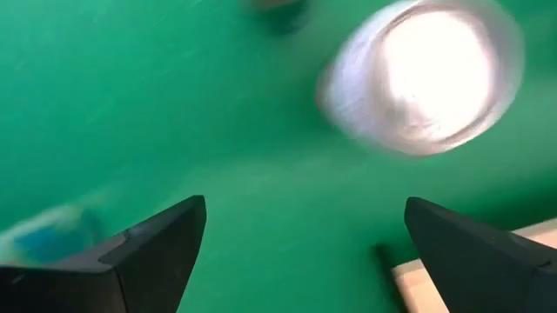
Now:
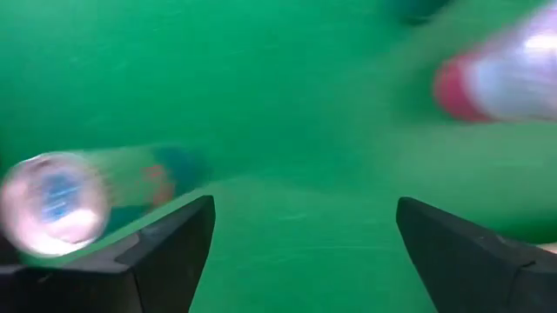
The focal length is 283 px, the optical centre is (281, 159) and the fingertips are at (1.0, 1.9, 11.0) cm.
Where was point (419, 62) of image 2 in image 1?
[297, 75]
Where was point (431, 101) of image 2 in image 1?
[317, 113]
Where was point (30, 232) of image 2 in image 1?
out of view
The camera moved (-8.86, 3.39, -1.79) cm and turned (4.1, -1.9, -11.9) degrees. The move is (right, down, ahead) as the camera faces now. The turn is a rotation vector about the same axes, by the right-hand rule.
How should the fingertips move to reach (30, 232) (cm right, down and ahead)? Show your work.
Match in image 1: out of view, so can't triangulate
Depth ≈ 14.6 cm
Right of the camera ≈ -13.1 cm
Down from the camera ≈ 3.8 cm
From the fingertips = (right, down, depth) - fingertips = (-13.1, 3.8, 14.6) - (1.0, 1.9, 11.0) = (-14.1, 1.9, 3.6) cm
If I closed now, would that point be between the fingertips? no
